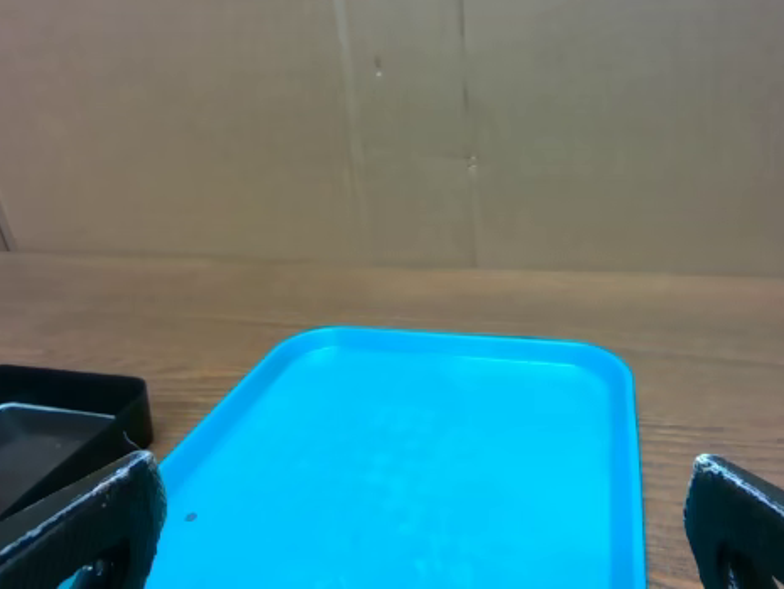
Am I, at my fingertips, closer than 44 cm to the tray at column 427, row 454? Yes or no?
Yes

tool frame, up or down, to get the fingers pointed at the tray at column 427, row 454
Down

